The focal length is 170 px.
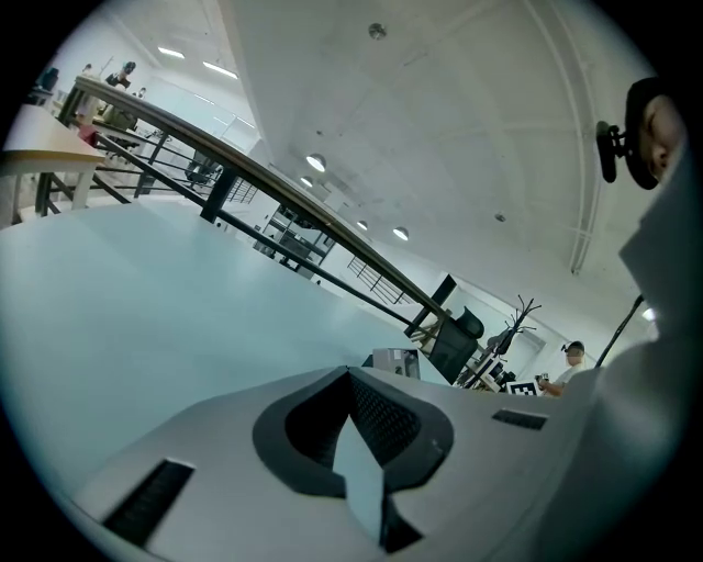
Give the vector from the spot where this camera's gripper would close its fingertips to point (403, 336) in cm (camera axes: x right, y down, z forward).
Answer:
(28.2, 26.8, 77.2)

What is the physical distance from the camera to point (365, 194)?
5.017 m

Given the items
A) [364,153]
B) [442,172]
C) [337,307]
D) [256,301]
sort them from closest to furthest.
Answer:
[256,301]
[337,307]
[442,172]
[364,153]

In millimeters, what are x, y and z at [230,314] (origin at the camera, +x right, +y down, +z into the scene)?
(-203, 59, 238)

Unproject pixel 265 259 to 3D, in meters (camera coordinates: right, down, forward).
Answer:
(-0.307, -0.070, 0.547)

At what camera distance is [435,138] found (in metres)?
2.203

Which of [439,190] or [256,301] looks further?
[439,190]

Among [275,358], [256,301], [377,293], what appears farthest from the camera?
[377,293]

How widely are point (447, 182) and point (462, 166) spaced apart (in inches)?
20.29

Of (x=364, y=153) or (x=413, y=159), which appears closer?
(x=413, y=159)

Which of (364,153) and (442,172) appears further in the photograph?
(364,153)

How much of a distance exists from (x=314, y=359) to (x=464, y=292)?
5.796 meters

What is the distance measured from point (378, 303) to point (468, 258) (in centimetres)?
376.5

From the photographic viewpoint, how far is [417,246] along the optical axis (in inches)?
201.09

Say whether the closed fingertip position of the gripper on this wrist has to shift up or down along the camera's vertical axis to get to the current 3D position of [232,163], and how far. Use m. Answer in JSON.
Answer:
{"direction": "up", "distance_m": 0.494}

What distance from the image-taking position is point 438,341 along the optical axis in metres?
1.132

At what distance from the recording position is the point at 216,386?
131 mm

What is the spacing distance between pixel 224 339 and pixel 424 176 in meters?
4.105

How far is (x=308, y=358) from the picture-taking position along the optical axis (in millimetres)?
277

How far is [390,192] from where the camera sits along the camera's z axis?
13.883 ft

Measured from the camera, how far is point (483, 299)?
4157mm

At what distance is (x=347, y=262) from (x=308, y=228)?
2345 mm

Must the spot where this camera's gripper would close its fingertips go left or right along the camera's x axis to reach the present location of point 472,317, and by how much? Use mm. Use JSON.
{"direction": "right", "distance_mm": 996}

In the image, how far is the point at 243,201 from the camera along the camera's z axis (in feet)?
16.213

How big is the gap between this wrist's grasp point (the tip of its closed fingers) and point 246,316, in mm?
249

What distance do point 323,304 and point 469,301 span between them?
549.5 centimetres

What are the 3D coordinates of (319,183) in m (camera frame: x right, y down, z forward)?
(-1.161, -3.379, 5.323)
